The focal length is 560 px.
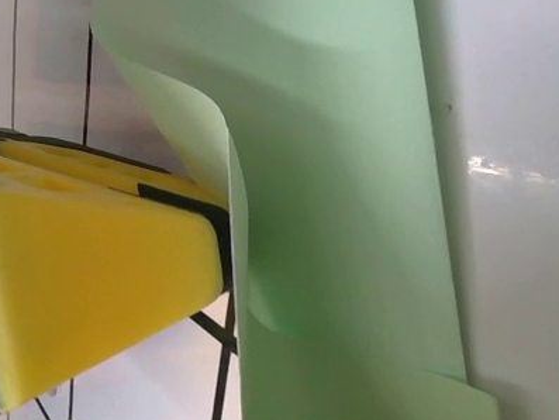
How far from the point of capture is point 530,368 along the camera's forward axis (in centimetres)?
7.1

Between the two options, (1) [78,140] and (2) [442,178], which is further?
(1) [78,140]

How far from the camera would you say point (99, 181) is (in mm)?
117

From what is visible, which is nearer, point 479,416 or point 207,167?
point 479,416

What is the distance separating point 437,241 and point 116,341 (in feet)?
0.168

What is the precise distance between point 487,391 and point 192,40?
0.097 m

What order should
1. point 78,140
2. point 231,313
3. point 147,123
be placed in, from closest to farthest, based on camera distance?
point 231,313, point 147,123, point 78,140

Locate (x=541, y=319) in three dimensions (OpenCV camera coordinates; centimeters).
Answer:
(3.4, 1.4, 7.1)

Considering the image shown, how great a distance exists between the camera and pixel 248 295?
0.108m

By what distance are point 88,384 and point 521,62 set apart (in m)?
0.185

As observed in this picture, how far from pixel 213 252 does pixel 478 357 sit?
45mm

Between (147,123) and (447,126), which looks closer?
(447,126)

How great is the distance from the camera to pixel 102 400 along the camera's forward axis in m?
0.191

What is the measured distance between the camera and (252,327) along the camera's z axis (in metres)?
0.103

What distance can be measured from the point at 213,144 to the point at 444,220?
57mm

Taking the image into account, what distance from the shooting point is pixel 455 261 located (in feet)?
0.264

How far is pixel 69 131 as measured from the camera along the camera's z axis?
208 millimetres

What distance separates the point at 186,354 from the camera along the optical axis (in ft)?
0.469

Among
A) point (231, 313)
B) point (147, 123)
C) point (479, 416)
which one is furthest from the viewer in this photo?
point (147, 123)

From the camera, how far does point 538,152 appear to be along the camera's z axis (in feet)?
0.234

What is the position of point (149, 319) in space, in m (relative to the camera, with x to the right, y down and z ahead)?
(-0.021, 0.018, 0.088)

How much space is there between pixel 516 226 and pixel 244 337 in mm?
48

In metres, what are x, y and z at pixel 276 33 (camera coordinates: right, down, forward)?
(-0.001, -0.033, 0.107)
